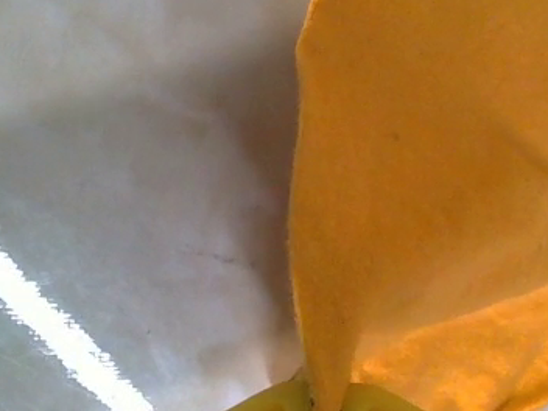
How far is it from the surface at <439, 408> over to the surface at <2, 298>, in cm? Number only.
12.9
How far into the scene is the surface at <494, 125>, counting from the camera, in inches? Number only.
6.2
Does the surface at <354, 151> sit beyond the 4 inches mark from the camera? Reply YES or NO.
YES.
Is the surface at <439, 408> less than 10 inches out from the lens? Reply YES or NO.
YES.
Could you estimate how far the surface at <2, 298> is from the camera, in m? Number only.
0.132
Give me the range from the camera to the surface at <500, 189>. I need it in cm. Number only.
16.2
